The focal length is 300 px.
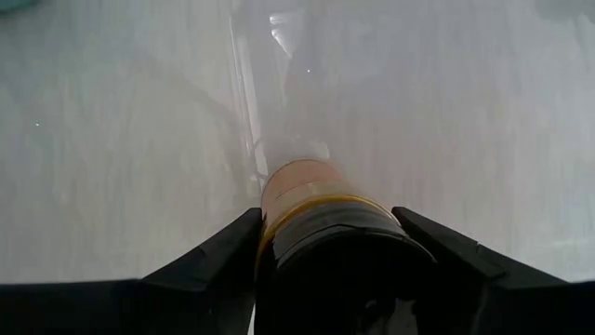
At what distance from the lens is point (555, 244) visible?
0.164 meters

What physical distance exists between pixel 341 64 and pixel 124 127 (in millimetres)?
137

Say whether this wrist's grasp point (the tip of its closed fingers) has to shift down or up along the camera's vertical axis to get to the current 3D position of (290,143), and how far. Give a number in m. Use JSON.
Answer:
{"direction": "up", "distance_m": 0.033}

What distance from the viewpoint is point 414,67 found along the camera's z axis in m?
0.174

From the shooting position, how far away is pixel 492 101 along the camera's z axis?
0.558 feet

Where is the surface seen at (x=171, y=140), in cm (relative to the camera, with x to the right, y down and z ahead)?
(-7.9, -1.7, 18.0)

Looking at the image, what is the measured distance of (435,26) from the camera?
0.571 ft

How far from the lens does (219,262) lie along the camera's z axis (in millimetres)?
66

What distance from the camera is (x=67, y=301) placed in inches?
1.38

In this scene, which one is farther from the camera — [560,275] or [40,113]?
[40,113]

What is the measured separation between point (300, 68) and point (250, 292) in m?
0.132

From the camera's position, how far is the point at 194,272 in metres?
0.062

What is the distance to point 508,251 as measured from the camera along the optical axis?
16.6cm

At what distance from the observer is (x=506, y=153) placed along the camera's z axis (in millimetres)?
168

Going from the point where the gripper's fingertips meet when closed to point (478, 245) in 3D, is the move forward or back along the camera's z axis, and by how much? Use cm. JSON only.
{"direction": "back", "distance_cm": 3.4}

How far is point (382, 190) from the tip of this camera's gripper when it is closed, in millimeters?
71

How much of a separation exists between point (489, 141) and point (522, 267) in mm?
126

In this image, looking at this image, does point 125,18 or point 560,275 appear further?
point 125,18

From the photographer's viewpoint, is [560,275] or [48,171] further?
[48,171]

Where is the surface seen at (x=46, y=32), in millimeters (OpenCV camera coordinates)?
(-163, -86, 189)

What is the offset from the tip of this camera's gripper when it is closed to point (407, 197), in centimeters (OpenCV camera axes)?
(4.8, -0.2, 6.1)

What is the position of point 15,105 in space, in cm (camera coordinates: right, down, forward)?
(-18.2, -4.0, 18.8)

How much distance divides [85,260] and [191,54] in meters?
0.140

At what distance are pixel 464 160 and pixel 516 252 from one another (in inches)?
2.28

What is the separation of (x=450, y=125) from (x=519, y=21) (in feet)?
0.235
